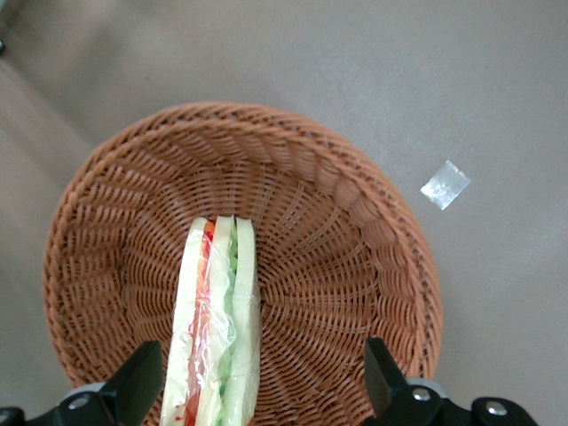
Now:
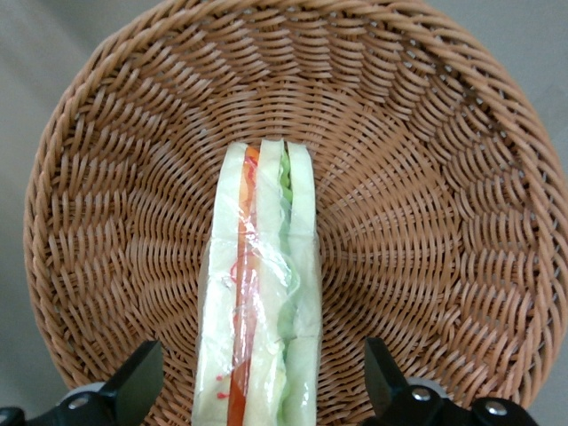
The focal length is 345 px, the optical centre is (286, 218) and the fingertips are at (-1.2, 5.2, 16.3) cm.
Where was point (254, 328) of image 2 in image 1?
[201, 371]
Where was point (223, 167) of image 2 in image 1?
[187, 240]
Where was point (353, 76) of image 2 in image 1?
[287, 164]
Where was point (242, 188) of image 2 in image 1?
[200, 261]
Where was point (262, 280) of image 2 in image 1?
[209, 335]
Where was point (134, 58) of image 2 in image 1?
[118, 161]
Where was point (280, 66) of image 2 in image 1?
[231, 155]
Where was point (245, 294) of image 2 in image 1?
[197, 345]
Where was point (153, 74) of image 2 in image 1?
[133, 168]
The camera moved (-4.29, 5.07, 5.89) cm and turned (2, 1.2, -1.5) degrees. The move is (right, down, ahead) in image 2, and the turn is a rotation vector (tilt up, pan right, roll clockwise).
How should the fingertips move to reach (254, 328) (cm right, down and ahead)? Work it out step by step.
Same point in image 1: (201, 371)
Lens distortion: small
Corrected for the turn = (201, 371) rotated by (-2, -1.2, 1.5) degrees = (188, 384)
Parallax in x = 188 - 254 = -66 px
Pixels from centre = 188 - 286 = -98 px
Depth = (focal length · move right - pixels from centre · move ahead) / parallax = (345 · (-4.29) - (-98) · 5.89) / (-66) = (-1480.05 - (-577.22)) / (-66) = -902.83 / (-66) = 13.7 cm
Right of the camera = (x - centre x) · depth / focal length = (254 - 286) · 13.7 / 345 = -1.3 cm
Down from the camera = (y - centre y) · depth / focal length = (328 - 218) · 13.7 / 345 = 4.4 cm
From the fingertips = (right, down, depth) - fingertips = (-1.3, 4.4, 13.7) - (-1.2, 5.2, 16.3) = (-0.1, -0.8, -2.6) cm
Between the fingers? maybe
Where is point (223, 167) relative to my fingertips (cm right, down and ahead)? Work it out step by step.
Same point in image 1: (187, 240)
Lens distortion: small
Corrected for the turn = (187, 240) rotated by (-2, -1.2, 1.5) degrees = (178, 250)
Parallax in y = 250 - 167 = 83 px
Pixels from centre = 250 - 218 = 32 px
Depth = (focal length · move down - pixels from centre · move ahead) / parallax = (345 · 5.07 - 32 · 5.89) / 83 = (1749.15 - 188.48) / 83 = 1560.67 / 83 = 18.8 cm
Right of the camera = (x - centre x) · depth / focal length = (223 - 286) · 18.8 / 345 = -3.4 cm
Down from the camera = (y - centre y) · depth / focal length = (167 - 218) · 18.8 / 345 = -2.8 cm
From the fingertips = (right, down, depth) - fingertips = (-3.4, -2.8, 18.8) - (-1.2, 5.2, 16.3) = (-2.2, -8.0, 2.5) cm
Between the fingers? no
